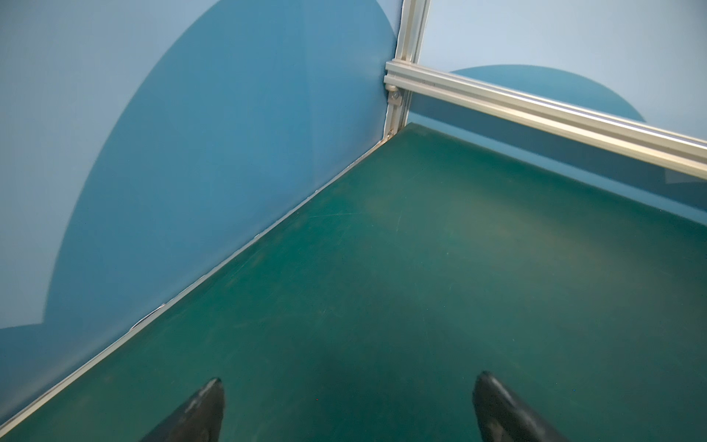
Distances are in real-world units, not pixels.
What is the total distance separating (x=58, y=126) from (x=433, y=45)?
445 millimetres

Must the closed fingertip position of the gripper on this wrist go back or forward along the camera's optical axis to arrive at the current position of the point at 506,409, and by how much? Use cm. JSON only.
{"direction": "back", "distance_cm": 2.1}

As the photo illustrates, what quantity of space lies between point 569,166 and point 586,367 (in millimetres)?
293

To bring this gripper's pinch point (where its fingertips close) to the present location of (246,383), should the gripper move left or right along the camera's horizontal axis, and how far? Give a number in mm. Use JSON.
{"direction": "left", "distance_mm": 75}

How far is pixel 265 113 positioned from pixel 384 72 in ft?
0.810

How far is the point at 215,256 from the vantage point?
0.911 feet

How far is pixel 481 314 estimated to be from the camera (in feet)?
0.749

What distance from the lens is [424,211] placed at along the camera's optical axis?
314 mm

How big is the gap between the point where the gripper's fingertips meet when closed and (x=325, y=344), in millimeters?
116

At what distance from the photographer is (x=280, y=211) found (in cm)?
33.9

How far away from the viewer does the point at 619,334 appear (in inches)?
8.77

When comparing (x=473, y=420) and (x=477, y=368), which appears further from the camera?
(x=477, y=368)

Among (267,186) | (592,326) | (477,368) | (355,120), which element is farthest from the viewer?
(355,120)

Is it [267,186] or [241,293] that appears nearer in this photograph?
[241,293]

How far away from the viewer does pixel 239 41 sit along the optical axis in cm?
22.9

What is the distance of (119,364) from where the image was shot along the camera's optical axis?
18.8 centimetres

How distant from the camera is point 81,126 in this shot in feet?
0.546

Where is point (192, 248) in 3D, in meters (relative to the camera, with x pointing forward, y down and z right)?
(0.256, 0.005, -0.162)

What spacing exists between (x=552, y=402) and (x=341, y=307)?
17.5cm

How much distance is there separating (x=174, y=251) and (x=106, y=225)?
0.182 feet

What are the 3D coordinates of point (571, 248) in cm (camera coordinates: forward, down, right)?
(28.9, 0.6, 26.0)

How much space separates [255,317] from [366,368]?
103 millimetres

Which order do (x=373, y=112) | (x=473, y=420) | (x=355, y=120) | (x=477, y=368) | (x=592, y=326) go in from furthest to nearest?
1. (x=373, y=112)
2. (x=355, y=120)
3. (x=592, y=326)
4. (x=477, y=368)
5. (x=473, y=420)

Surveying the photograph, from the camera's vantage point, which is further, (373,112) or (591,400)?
(373,112)

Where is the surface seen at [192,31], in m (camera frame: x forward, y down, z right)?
(0.198, -0.158, -0.125)

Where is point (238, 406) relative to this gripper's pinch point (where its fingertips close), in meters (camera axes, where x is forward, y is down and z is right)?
(0.081, 0.057, -0.077)

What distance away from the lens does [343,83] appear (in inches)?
14.03
